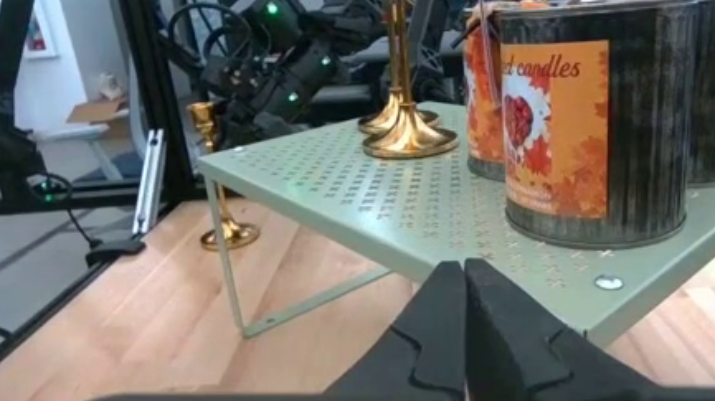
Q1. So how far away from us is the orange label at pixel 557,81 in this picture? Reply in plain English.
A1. From where the picture was taken, the orange label at pixel 557,81 is about 17.1 cm away.

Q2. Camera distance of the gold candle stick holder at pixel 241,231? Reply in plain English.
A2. The gold candle stick holder at pixel 241,231 has a depth from the camera of 63.3 cm.

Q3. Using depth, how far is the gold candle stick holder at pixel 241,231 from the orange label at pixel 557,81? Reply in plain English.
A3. The gold candle stick holder at pixel 241,231 and the orange label at pixel 557,81 sit about 53.2 cm from each other.

